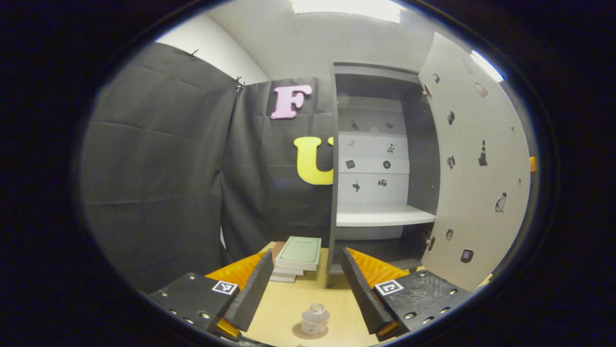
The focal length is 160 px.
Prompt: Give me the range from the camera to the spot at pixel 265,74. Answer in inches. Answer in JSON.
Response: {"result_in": 89.8}

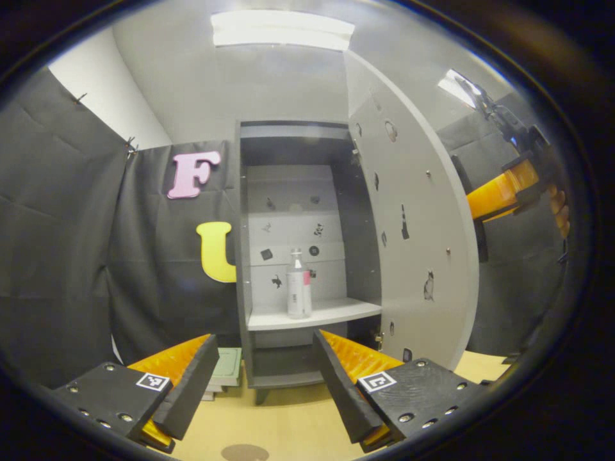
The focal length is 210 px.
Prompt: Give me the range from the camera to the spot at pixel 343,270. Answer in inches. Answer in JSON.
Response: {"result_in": 32.2}

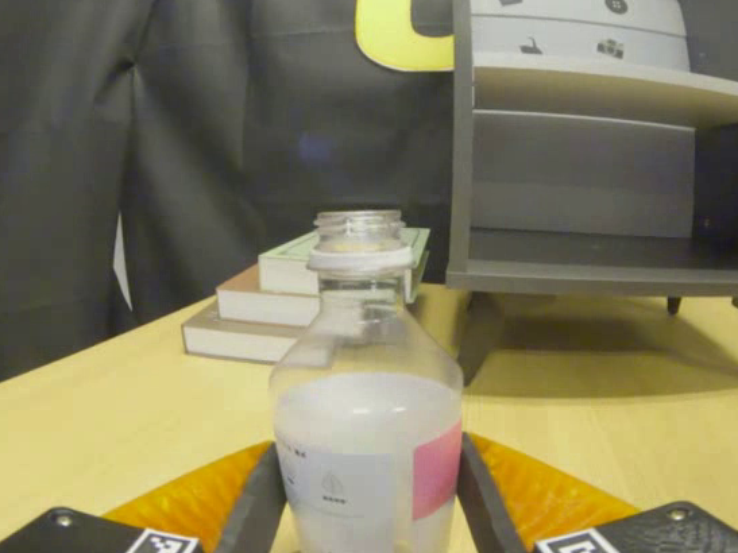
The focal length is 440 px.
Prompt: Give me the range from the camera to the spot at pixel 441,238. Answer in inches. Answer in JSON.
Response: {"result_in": 33.5}

